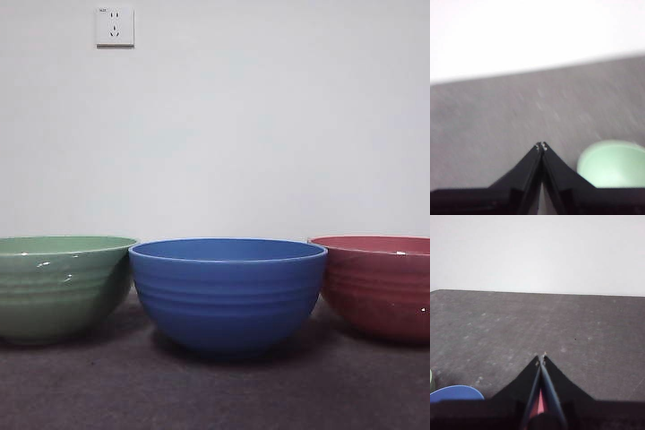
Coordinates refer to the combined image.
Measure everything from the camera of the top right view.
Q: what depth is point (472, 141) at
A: about 50.3 centimetres
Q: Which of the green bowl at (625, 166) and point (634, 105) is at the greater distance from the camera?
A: point (634, 105)
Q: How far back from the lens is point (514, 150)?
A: about 46.9 centimetres
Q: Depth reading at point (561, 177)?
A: about 8.6 centimetres
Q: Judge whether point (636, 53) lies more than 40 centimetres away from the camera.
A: yes
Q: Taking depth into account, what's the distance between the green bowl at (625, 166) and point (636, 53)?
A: about 64.1 centimetres
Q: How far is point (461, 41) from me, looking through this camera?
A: about 74.0 centimetres
